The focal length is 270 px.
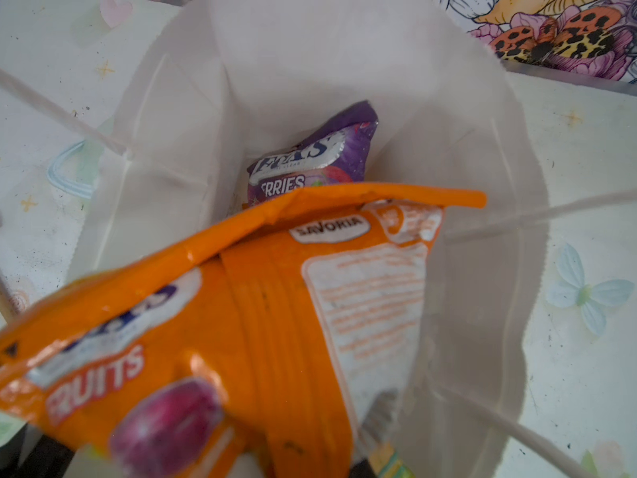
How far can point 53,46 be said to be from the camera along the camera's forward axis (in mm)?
392

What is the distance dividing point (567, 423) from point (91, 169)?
0.719 m

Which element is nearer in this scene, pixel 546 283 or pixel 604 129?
pixel 546 283

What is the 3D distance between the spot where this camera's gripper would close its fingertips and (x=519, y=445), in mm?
418

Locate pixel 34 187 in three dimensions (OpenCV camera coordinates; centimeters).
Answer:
(-41.1, -7.0, 35.2)

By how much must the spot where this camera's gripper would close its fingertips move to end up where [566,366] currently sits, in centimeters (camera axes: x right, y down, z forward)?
(33.2, 10.1, 28.4)

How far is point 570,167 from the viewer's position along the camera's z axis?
423 mm

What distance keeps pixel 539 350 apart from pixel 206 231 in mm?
460

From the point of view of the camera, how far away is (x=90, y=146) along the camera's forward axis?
1.212ft

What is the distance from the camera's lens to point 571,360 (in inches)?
14.82

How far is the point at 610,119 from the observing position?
0.441 m

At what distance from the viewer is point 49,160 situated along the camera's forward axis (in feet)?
1.184

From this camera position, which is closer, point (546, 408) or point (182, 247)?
point (182, 247)

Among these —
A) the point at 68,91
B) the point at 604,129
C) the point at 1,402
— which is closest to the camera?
the point at 1,402

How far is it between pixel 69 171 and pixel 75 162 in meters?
0.014

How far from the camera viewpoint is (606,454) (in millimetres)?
360

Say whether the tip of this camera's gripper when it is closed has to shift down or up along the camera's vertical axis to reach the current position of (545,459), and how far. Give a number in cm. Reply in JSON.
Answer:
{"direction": "down", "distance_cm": 20.5}

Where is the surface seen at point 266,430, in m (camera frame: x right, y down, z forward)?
(-0.012, 0.043, 0.060)

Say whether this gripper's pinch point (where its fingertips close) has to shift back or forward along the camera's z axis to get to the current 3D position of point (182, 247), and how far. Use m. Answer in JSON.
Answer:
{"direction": "back", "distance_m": 0.017}

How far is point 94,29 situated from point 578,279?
0.785m

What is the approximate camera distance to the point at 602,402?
1.217 ft

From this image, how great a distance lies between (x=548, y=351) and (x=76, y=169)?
27.34 inches

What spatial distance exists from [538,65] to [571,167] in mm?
165

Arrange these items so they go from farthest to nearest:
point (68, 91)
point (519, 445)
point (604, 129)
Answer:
1. point (604, 129)
2. point (68, 91)
3. point (519, 445)

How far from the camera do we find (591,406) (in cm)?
36.9

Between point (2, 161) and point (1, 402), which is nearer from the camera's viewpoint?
point (1, 402)

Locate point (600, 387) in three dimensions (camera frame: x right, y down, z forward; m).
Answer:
(0.362, 0.180, 0.374)
